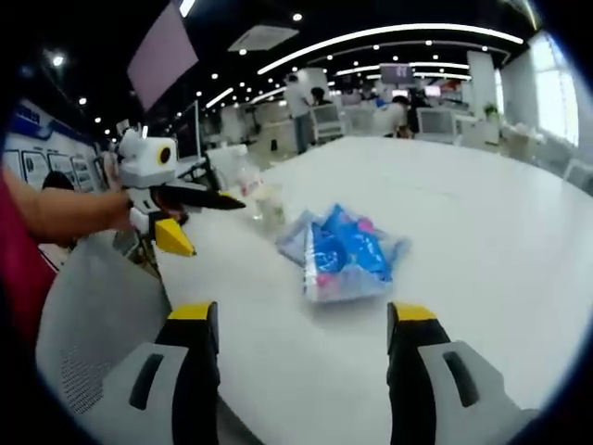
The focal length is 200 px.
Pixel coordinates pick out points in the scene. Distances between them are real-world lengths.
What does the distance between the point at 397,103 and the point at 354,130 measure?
2.471ft

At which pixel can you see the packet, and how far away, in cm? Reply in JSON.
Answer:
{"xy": [343, 250], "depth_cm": 24.8}

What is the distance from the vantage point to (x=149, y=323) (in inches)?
7.87

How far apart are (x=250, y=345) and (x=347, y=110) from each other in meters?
2.938

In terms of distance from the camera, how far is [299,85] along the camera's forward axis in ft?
10.060

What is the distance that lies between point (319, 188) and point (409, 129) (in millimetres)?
2270

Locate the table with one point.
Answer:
(482, 204)

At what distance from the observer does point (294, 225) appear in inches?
14.84

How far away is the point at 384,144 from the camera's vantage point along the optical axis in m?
0.873

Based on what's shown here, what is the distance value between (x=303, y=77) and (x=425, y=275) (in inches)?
218.02

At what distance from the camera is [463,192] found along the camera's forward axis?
0.371 metres

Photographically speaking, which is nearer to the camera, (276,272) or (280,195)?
(276,272)

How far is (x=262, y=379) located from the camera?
158mm

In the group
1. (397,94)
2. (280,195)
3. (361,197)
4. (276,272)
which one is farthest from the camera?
(397,94)

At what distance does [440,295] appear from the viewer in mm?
193

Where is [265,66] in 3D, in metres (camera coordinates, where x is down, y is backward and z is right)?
(-4.086, -4.040, -0.939)

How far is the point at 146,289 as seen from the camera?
0.265 metres

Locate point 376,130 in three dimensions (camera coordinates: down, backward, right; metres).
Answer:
(-1.085, -2.106, 0.930)

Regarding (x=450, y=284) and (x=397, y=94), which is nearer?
(x=450, y=284)
